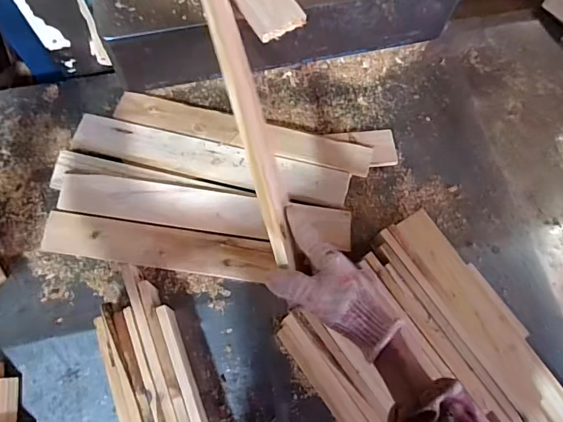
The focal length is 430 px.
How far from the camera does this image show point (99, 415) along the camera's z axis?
646mm

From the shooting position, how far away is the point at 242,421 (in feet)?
2.128

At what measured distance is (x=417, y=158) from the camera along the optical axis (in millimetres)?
811

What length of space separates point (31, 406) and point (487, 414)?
2.182 feet

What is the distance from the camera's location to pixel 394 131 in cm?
83.2

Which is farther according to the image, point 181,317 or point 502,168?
point 502,168

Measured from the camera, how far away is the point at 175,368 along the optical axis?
61.0cm

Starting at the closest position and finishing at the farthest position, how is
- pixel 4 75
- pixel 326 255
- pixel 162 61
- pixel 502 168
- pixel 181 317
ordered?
pixel 326 255 → pixel 162 61 → pixel 181 317 → pixel 502 168 → pixel 4 75

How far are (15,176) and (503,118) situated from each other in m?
0.921

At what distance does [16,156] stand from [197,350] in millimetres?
482

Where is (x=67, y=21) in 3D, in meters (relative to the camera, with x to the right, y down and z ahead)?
(-0.358, -0.317, 0.720)

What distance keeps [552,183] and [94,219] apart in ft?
2.703

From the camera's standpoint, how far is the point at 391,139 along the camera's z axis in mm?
796

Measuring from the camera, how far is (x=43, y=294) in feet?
2.305

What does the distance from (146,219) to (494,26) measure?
32.33 inches

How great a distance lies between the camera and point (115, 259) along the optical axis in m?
0.725

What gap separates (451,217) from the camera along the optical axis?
77.1 centimetres

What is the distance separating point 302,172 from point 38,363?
1.700 ft

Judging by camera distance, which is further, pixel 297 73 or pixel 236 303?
pixel 297 73

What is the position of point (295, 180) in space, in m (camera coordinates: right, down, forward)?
(0.025, -0.053, 0.757)

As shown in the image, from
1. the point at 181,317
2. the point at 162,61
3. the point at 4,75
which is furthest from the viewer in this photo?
the point at 4,75

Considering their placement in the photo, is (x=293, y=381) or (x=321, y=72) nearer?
(x=293, y=381)

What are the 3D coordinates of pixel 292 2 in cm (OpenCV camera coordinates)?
(1.4, -27.7, 57.2)
